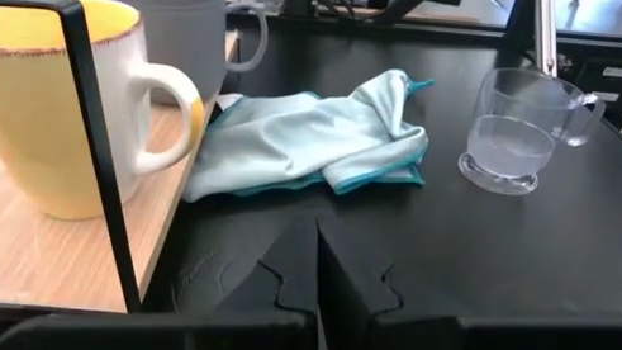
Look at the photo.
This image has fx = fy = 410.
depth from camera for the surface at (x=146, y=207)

244 millimeters.

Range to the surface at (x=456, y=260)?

297 millimeters.

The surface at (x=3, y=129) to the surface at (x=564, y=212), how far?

394 millimeters.

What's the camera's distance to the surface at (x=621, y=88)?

745 millimeters.

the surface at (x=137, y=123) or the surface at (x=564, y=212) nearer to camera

The surface at (x=137, y=123).

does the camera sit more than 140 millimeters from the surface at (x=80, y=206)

Yes.

